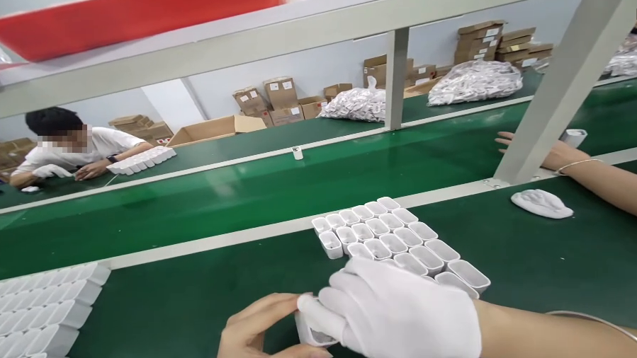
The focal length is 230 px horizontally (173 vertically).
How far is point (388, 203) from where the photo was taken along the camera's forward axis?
468mm

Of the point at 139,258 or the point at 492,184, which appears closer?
the point at 139,258

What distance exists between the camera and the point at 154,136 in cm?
360.4

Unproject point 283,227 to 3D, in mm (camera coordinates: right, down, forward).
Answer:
(-73, 130, 457)

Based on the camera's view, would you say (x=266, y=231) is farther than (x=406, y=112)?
No

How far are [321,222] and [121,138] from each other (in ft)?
4.209

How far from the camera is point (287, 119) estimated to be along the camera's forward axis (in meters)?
3.070

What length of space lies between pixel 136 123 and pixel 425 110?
4.389 m

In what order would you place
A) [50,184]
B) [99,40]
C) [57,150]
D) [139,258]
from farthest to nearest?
[50,184], [57,150], [139,258], [99,40]

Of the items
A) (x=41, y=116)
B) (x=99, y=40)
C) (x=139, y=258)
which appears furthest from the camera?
(x=41, y=116)

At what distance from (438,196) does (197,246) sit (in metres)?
0.516

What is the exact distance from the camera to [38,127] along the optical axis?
73.8 cm

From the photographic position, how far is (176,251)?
0.438 m

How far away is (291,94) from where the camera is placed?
3079mm

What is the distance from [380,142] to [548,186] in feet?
1.346

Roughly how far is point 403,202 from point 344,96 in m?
0.718

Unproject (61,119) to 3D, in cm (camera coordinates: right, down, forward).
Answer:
(-109.6, -33.8, 77.8)

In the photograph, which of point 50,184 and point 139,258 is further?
point 50,184

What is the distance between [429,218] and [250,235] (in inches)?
13.57

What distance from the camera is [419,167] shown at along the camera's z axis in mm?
680

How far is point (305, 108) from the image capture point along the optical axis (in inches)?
129.45

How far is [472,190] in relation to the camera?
53.0 cm

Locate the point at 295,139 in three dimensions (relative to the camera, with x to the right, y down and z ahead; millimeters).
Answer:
(-109, -238, 1017)
